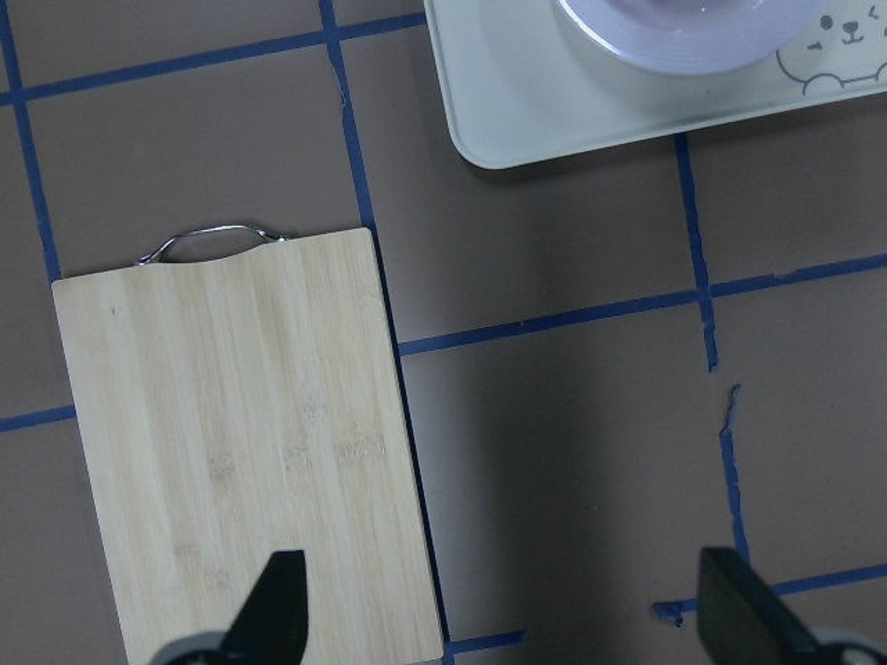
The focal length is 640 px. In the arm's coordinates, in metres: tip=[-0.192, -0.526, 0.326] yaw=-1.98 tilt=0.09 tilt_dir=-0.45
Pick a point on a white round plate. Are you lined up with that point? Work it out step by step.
White round plate: at (660, 35)
Going straight down, the gripper lands at: (466, 402)
Offset right in the picture ≈ 0.149 m
Offset up in the picture ≈ 0.267 m
Picture right, in the arm's axes = (cos(yaw), sin(yaw)) = (cos(-1.98), sin(-1.98)) = (-0.398, -0.917)
Picture up, in the arm's axes = (-sin(yaw), cos(yaw)) = (0.917, -0.398)
Move = offset right * picture right + offset up * picture up = 0.149 * (-0.398, -0.917) + 0.267 * (0.917, -0.398) = (0.186, -0.243) m
Goal = tip + move = (-0.192, -0.526) + (0.186, -0.243) = (-0.006, -0.769) m
Distance to move = sqrt(0.186^2 + (-0.243)^2) = 0.306 m
Lined up (within 0.02 m)? 0.306 >= 0.02, so no
